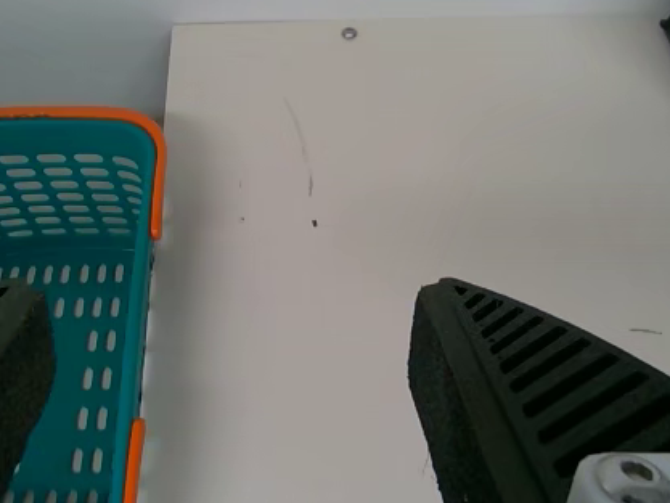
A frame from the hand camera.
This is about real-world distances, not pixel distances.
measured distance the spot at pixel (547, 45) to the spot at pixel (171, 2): 13.8 in
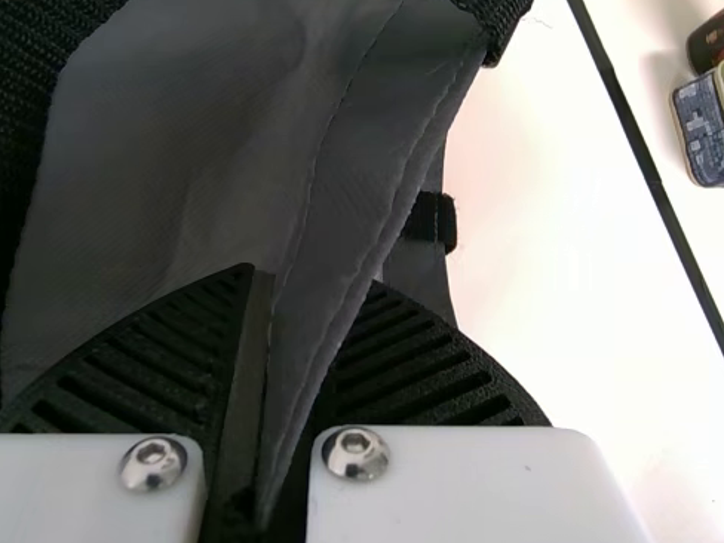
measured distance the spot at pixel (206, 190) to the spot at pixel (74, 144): 1.9 in
